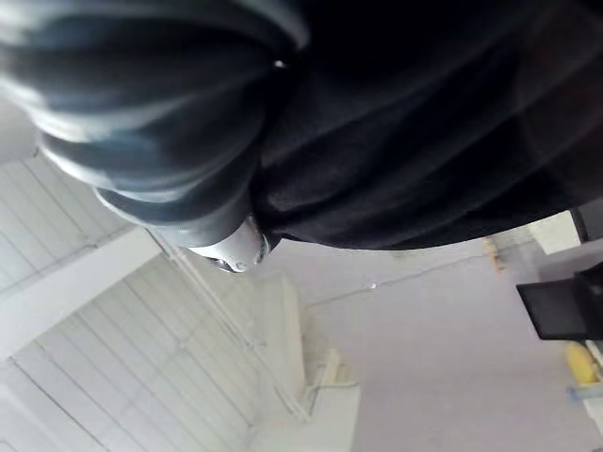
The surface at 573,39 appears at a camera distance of 4 inches.
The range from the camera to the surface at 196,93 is 4 inches.
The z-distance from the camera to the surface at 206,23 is 3 inches.
